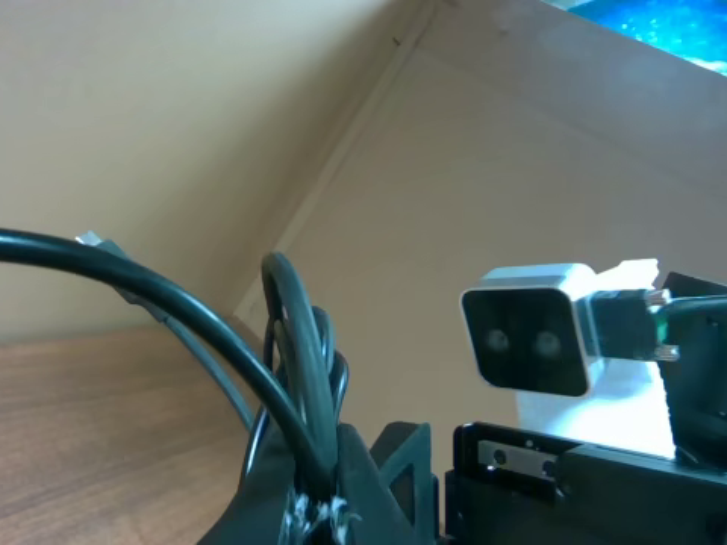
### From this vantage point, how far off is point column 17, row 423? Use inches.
Estimated at 21 inches.

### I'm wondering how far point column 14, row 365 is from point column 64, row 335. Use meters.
Best guess: 0.10 meters.

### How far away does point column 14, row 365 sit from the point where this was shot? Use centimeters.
It's about 60 centimeters away.

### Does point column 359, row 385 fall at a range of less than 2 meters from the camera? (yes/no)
yes

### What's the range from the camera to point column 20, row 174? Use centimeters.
Depth: 51 centimeters.

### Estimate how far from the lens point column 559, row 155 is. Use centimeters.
It's 79 centimeters away.

